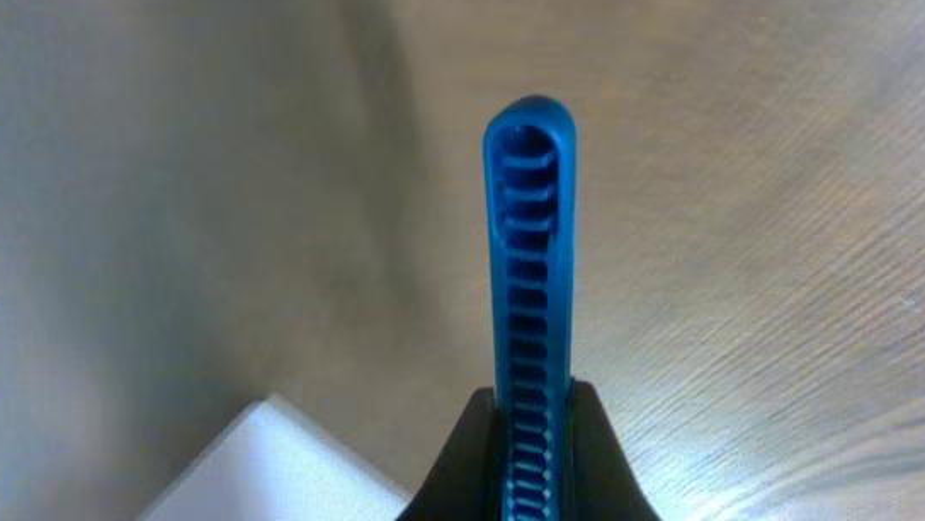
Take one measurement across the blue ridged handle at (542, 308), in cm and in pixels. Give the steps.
Physical size ≈ 1.1 cm
Endpoints: (493, 308), (570, 308)
Size in the image = 570 - 493 = 77 px
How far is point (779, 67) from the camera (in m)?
0.12
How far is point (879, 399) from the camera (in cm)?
15.2
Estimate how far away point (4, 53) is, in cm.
20.6
